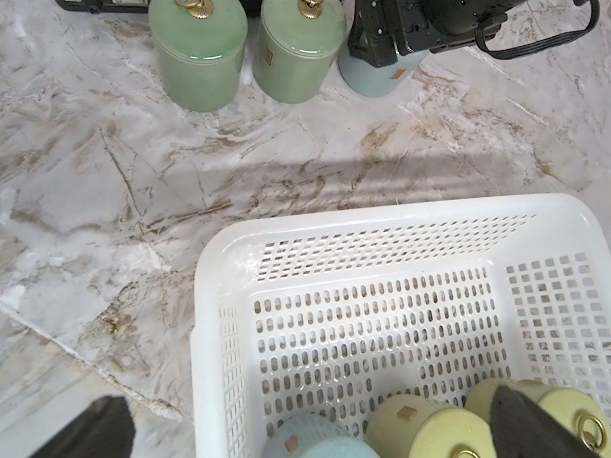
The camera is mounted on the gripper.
Measured sideways from the fingers, the position of the blue-grey canister seen at x=368, y=79 is 6 centimetres to the right.
To face the green canister seen at x=196, y=12 head-on, the hand should translate 9 centimetres to the left and 8 centimetres up.
In the photo, the white basket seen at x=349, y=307 is found to the right of the gripper.
The estimated depth of the white basket from the camera is 36 centimetres.
